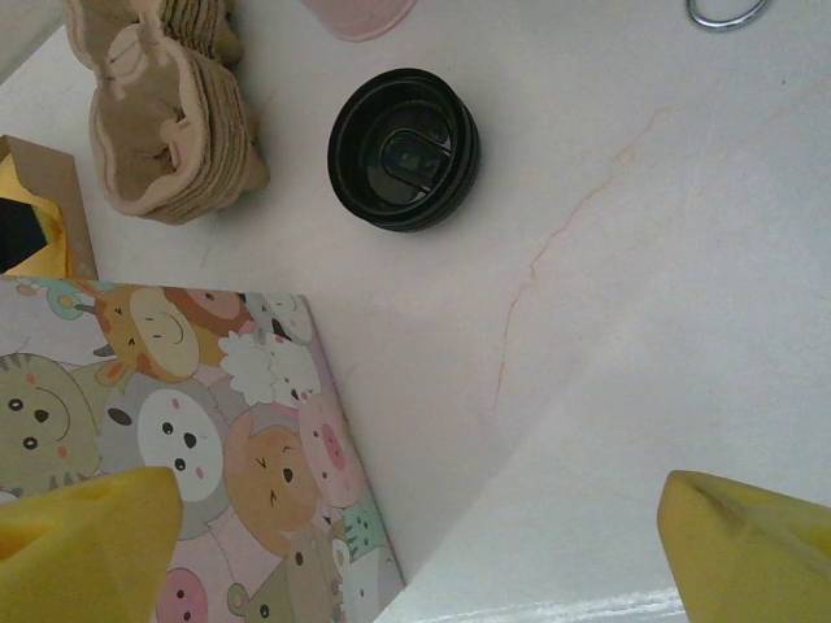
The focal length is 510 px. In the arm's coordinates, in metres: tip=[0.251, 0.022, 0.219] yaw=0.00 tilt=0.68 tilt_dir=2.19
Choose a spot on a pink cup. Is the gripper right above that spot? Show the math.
Pink cup: at (368, 22)
Where the gripper would land: (578, 396)
Gap right in the image ≈ -0.127 m
Gap up in the image ≈ 0.240 m
Image right, in the arm's axes = (cos(yaw), sin(yaw)) = (cos(0.00), sin(0.00)) = (1.000, 0.000)
Image up, in the arm's axes = (-sin(yaw), cos(yaw)) = (0.000, 1.000)
Move = gap right × image right + gap up × image up = -0.127 × (1.000, 0.000) + 0.240 × (0.000, 1.000) = (-0.127, 0.240) m
Goal = tip + move = (0.251, 0.022) + (-0.127, 0.240) = (0.124, 0.262) m
Length of the move = √((-0.127)² + 0.240²) = 0.272 m
Lined up (within 0.02 m)? 0.272 ≥ 0.02, so no
